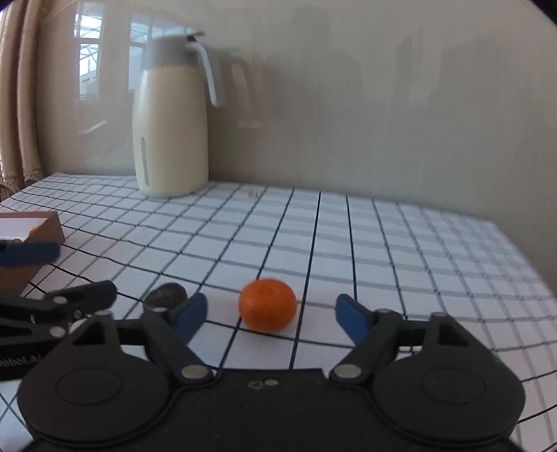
pixel of the orange mandarin: [267, 304]
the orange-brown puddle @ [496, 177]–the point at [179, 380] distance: no orange-brown puddle in this image
the point at [315, 166] ↔ the point at [293, 22] distance: 26.7 cm
the point at [152, 62] distance to camera: 29.8 cm
